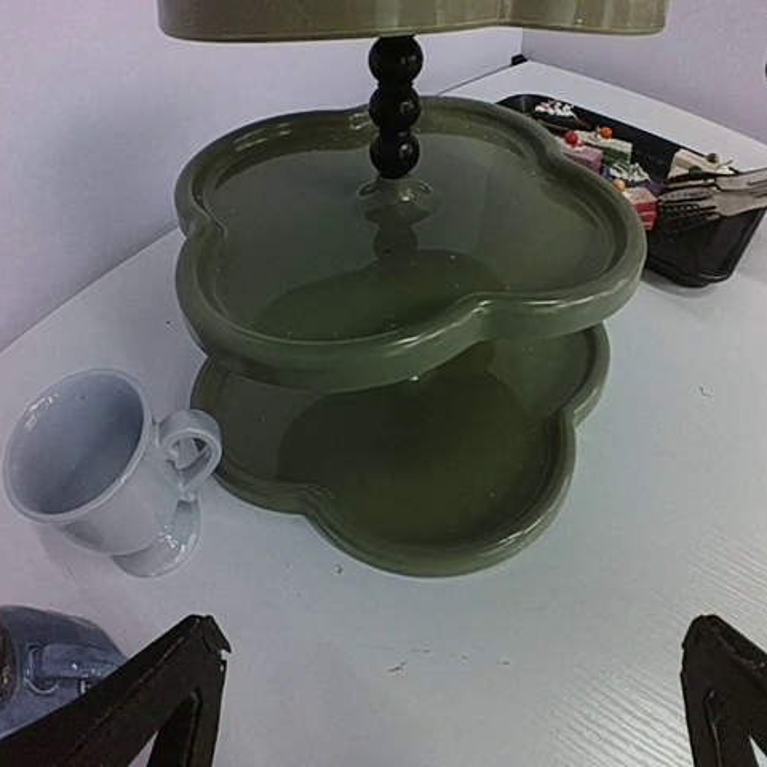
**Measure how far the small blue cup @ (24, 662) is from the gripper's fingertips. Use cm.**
20.5 centimetres

